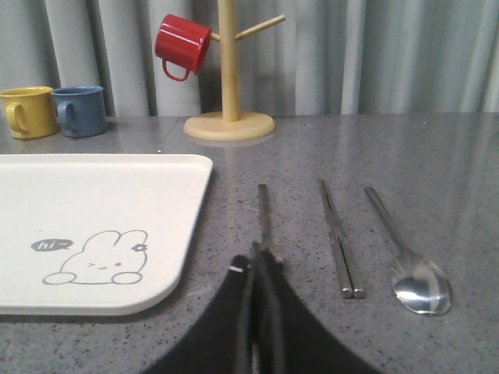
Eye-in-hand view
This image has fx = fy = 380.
**Is the white plate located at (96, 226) sitting left or right of the fingertips?**
left

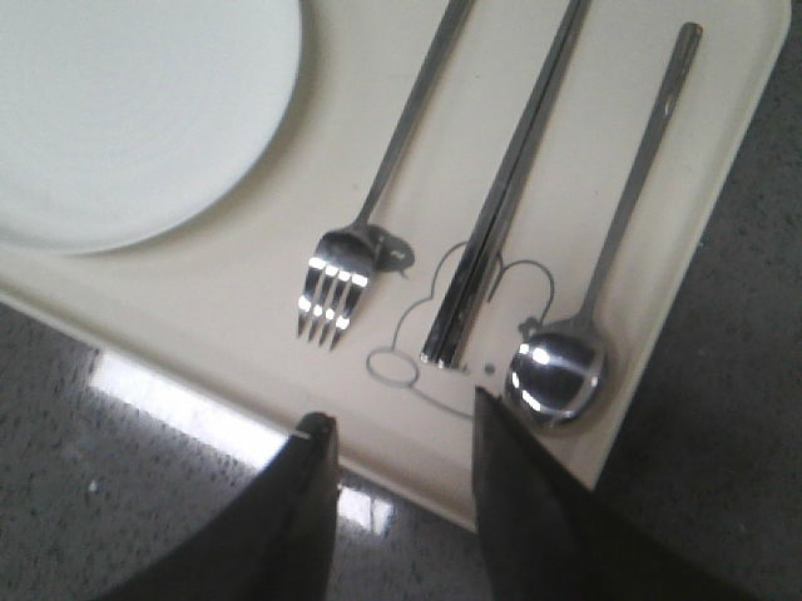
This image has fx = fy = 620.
**Is the oval-bowled silver spoon sitting left or right of the fingertips?**
right

